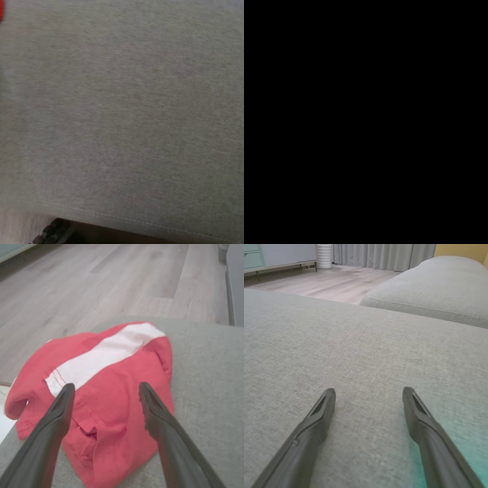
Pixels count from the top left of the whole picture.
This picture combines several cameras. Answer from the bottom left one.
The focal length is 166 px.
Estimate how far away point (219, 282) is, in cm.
106.5
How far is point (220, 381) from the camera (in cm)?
18.4
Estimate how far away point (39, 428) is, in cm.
7.3
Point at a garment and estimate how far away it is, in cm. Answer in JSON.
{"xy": [105, 406], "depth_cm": 15.8}
